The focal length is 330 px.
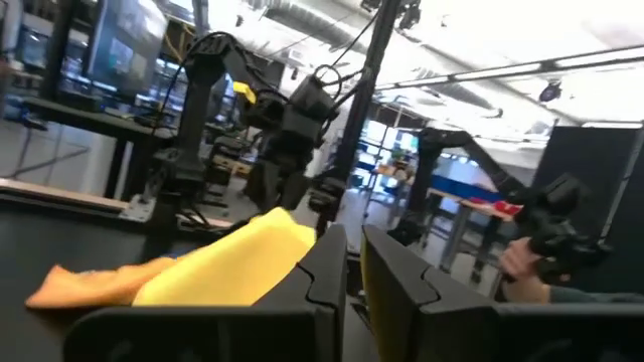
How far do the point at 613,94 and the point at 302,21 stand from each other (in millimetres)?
3929

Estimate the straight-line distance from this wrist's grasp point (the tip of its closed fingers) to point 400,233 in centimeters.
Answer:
81.2

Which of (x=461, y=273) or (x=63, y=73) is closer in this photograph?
(x=63, y=73)

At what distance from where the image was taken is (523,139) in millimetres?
4661

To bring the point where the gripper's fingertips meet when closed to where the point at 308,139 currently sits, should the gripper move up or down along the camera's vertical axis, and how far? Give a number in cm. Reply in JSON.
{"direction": "up", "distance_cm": 8.0}

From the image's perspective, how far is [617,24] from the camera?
308.8cm

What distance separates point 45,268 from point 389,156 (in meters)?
4.941

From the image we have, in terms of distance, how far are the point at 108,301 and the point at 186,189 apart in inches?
14.33

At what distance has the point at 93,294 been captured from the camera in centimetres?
37.4

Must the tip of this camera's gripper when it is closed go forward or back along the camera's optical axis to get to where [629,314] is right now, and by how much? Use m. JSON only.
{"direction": "back", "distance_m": 0.074}

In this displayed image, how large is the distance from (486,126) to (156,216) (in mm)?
5005

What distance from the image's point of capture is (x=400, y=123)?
5.120 meters

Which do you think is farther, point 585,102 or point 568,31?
point 585,102

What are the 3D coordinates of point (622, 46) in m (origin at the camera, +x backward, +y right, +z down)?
(-3.320, 3.057, -1.417)

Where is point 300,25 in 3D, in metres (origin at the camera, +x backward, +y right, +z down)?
(-4.394, -0.329, -2.154)

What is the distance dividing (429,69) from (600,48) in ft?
6.108

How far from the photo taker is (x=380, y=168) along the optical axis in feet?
16.901

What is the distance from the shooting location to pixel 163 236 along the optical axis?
0.660 m

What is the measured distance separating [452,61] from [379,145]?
155.0cm

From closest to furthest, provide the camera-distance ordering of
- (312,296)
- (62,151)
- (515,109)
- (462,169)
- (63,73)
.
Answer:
(312,296) → (63,73) → (62,151) → (462,169) → (515,109)

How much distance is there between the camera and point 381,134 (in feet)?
16.867

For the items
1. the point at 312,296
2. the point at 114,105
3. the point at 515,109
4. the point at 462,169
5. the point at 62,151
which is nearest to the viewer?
the point at 312,296

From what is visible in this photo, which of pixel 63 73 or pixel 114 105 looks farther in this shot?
pixel 114 105

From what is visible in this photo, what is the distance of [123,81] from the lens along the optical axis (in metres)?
1.362

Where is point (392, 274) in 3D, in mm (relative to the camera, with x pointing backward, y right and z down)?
(-72, 15, 20)

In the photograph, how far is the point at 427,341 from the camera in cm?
5.6

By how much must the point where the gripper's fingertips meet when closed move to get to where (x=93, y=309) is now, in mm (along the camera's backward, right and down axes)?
(-284, -292, 133)
